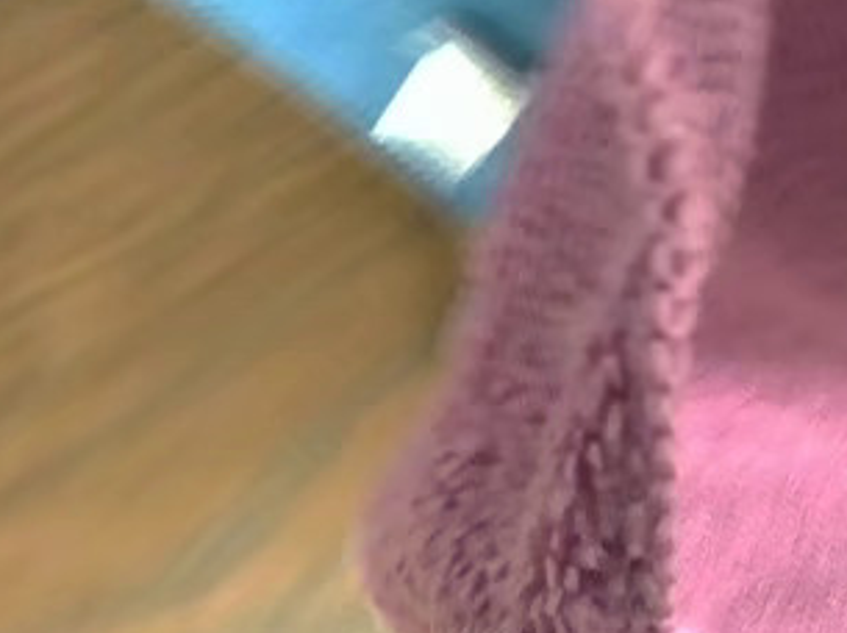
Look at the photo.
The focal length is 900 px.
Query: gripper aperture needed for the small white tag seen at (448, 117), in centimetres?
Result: 2.2 centimetres
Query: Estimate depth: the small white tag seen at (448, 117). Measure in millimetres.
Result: 175 millimetres
